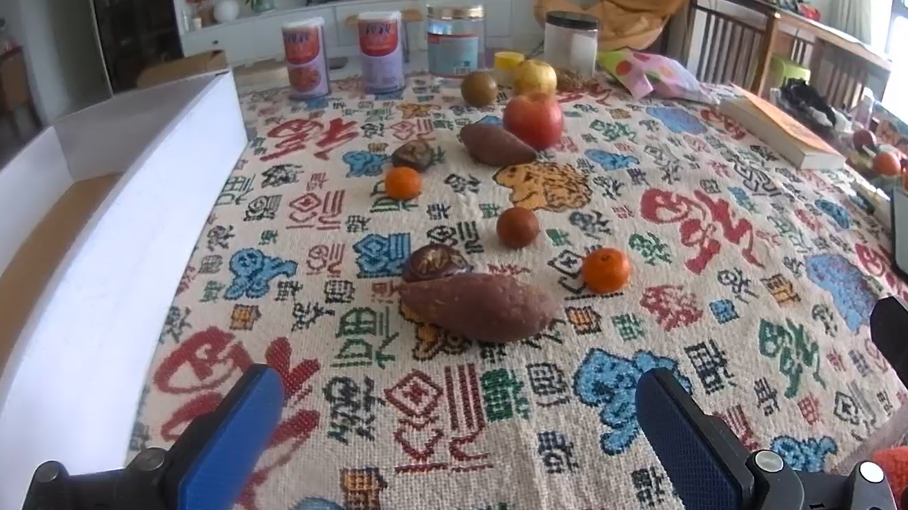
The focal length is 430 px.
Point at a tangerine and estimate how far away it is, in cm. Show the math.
Pixel: (606, 268)
Opposite edges: (606, 247), (606, 293)
Apparent span = 293 − 247 = 46 px
Actual span ≈ 3.2 cm
Distance from the camera = focal length × actual span / apparent span = 430 × 3.2 / 46 = 29.9 cm
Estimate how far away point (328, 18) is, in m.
2.484
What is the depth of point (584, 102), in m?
0.579
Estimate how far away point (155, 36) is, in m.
2.285
